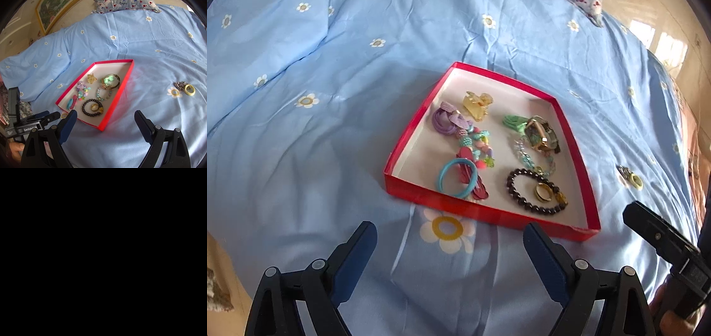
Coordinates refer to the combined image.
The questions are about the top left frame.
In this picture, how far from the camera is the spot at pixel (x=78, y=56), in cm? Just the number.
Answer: 72.3
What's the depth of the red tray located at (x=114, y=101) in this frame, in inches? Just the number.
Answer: 7.1
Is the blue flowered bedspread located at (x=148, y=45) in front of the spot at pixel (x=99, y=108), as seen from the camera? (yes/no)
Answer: no
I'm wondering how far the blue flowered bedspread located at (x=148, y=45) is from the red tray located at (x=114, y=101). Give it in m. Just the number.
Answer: 0.449
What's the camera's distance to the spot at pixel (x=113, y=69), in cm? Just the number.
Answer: 34.3
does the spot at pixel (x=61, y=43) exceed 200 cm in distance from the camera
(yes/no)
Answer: no
